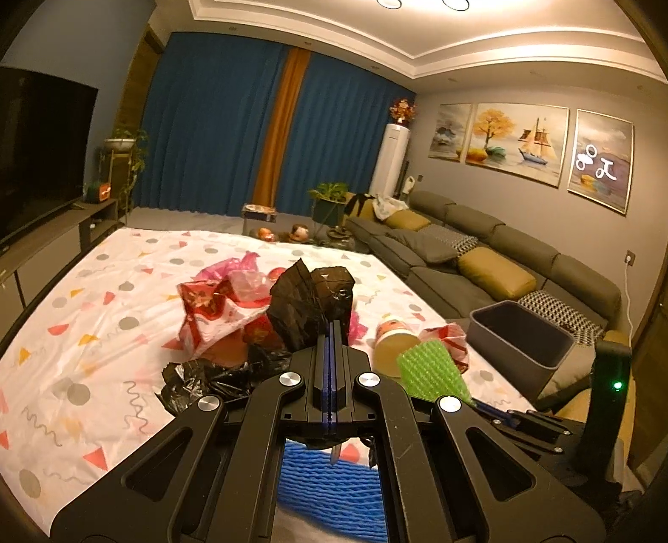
Measured from the camera, the farther of the black plastic bag near column 309, row 303 and the surface at column 461, row 148 is the surface at column 461, row 148.
Along the viewing axis, the grey sofa near column 473, row 220 lies beyond the surface at column 356, row 470 by 197 centimetres.
Along the camera's viewing axis, the surface at column 351, row 121 is 311 centimetres out.
Going straight from the black plastic bag near column 309, row 303 to the grey sofa near column 473, row 220 covers 247 centimetres.
The range from the camera to the surface at column 474, row 128 is 227 centimetres.
The surface at column 205, row 73 is at a depth of 217 centimetres.
